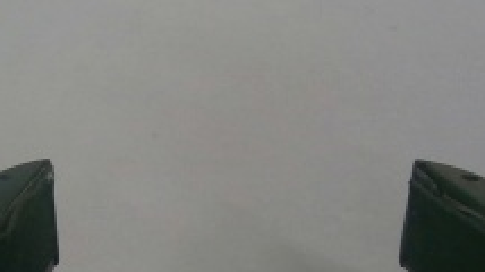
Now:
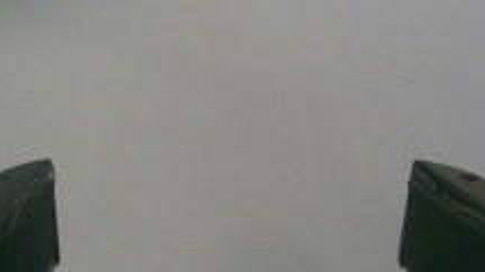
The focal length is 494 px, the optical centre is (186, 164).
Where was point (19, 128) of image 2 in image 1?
out of view
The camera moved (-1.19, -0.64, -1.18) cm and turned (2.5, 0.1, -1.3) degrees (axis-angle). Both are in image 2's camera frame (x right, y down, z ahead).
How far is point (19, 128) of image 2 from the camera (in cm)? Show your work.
Same point in image 1: out of view, so can't triangulate
Depth by eye ≈ 18.6 cm
